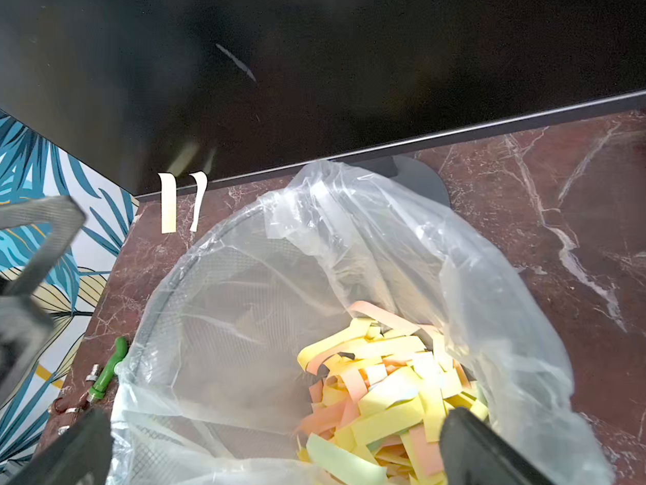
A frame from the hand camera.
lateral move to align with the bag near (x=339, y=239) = Right 41 mm.
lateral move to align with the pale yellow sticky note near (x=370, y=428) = Right 89 mm.
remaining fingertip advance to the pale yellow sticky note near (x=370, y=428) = 151 mm.
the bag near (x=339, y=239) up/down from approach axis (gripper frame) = Down 22 mm.
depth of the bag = 230 mm.
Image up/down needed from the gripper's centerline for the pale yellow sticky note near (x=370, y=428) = Down.
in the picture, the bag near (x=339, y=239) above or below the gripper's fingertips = Above.
